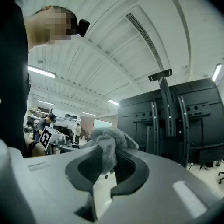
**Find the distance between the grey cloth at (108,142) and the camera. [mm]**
89 millimetres

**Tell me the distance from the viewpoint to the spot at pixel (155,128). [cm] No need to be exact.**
43 centimetres

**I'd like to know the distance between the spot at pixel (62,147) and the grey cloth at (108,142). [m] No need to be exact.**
0.15 metres

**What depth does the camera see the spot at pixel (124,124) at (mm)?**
797 millimetres

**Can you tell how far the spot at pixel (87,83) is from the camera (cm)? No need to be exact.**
234 centimetres

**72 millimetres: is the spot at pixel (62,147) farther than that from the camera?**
Yes

